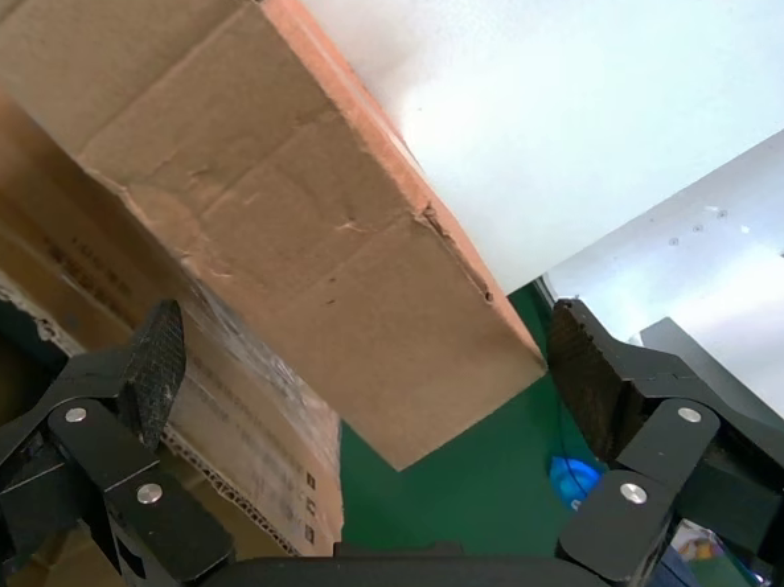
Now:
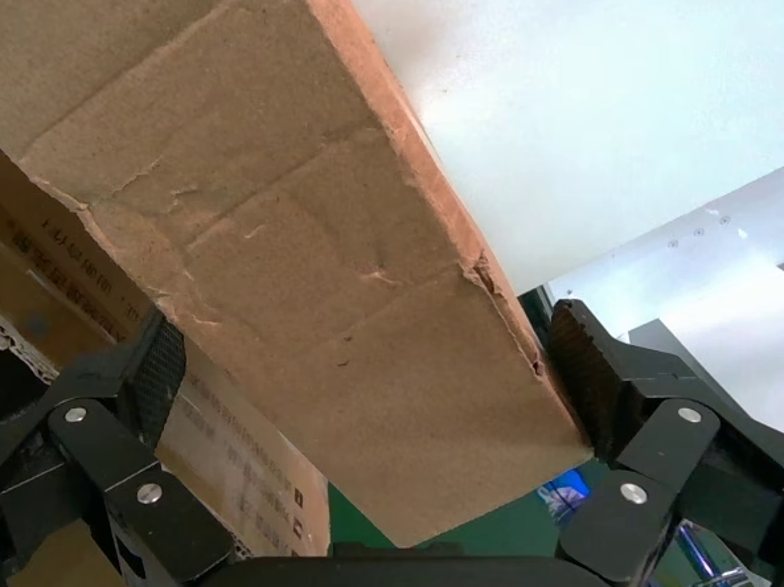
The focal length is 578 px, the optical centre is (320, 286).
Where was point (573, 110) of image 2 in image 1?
[538, 115]
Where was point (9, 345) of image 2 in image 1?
[51, 336]
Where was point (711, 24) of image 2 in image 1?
[654, 29]
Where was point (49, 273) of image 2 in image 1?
[81, 280]
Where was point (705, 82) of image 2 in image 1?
[657, 81]
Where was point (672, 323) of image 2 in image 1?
[682, 320]
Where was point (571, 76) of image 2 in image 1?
[533, 85]
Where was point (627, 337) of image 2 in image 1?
[639, 338]
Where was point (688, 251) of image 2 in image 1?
[690, 248]
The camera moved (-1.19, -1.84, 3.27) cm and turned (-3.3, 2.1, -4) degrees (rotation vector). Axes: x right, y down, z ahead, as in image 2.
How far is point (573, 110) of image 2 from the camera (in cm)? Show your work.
Same point in image 1: (538, 115)
Lens distortion: small
With the camera's turn undone = (538, 115) rotated by (3.3, -2.1, 4) degrees = (530, 96)
Disparity in x = 530 - 573 = -43 px
Pixels from centre = 530 - 320 = 210 px
Depth = (focal length · move right - pixels from centre · move ahead) / disparity = (578 · (-1.19) - 210 · 3.27) / (-43) = (-687.82 - 686.7) / (-43) = -1374.52 / (-43) = 32.0 cm
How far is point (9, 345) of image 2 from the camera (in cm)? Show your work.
Same point in image 1: (51, 336)
Lens distortion: small
With the camera's turn undone = (51, 336) rotated by (3.3, -2.1, 4) degrees = (24, 283)
Disparity in y = 283 - 345 = -62 px
Pixels from centre = 283 - 286 = -3 px
Depth = (focal length · move down - pixels from centre · move ahead) / disparity = (578 · (-1.84) - (-3) · 3.27) / (-62) = (-1063.52 - (-9.81)) / (-62) = -1053.71 / (-62) = 17.0 cm
